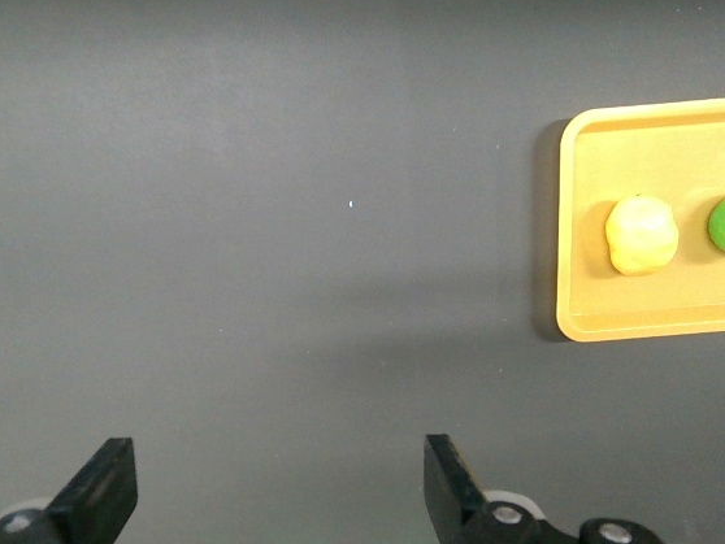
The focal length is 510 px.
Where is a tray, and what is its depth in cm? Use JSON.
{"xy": [663, 151], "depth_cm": 56.8}
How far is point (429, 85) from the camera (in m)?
0.556
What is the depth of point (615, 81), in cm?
55.5
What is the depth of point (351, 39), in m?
0.546
